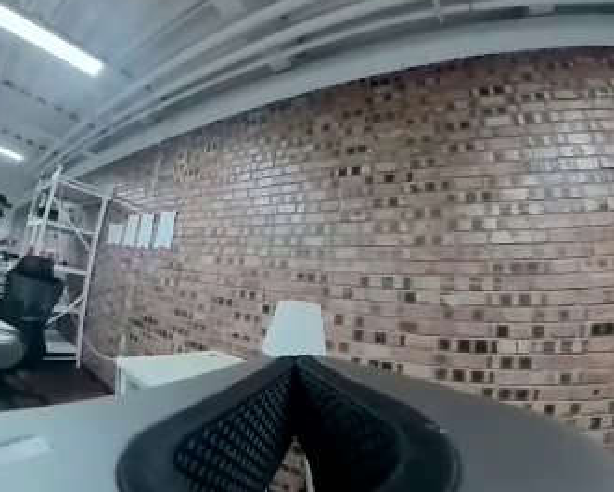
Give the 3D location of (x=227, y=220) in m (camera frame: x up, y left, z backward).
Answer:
(0.161, 0.505, -1.717)

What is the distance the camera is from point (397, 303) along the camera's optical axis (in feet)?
3.826

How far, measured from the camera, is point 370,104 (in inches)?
55.34

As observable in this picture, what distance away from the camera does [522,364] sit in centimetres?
89.5

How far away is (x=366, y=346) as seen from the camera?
1190mm

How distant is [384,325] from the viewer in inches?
46.16

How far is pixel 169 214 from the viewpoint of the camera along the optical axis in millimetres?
2020

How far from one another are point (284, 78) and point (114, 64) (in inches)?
71.64

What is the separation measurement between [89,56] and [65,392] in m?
2.574

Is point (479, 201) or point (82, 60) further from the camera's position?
point (82, 60)

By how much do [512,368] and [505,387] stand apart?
76 mm

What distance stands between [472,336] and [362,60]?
159.2 centimetres

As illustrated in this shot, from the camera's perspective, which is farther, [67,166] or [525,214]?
[67,166]

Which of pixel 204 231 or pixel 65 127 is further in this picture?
pixel 65 127

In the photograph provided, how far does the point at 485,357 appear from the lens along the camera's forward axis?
3.170 ft

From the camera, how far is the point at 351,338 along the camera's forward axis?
122.6 centimetres

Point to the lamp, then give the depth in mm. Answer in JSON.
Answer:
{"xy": [295, 329], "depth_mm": 858}

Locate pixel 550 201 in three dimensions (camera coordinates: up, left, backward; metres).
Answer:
(0.160, -1.001, -0.940)
